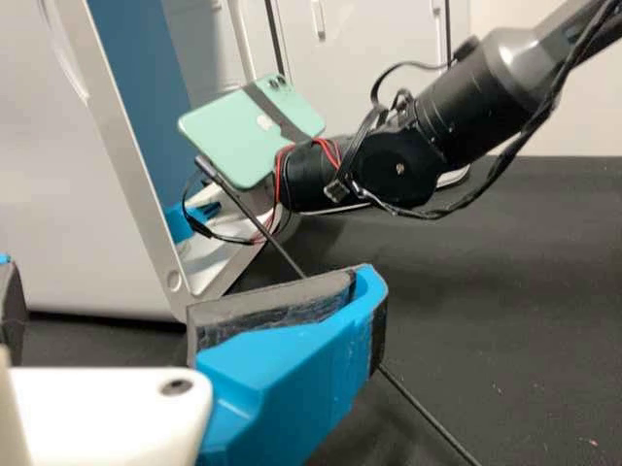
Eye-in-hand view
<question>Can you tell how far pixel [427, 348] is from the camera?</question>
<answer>34.4 centimetres</answer>
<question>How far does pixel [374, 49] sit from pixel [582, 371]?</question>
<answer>40.2 centimetres</answer>
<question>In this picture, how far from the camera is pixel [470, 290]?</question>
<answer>39.6 centimetres</answer>
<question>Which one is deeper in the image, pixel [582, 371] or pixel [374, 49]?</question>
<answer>pixel [374, 49]</answer>
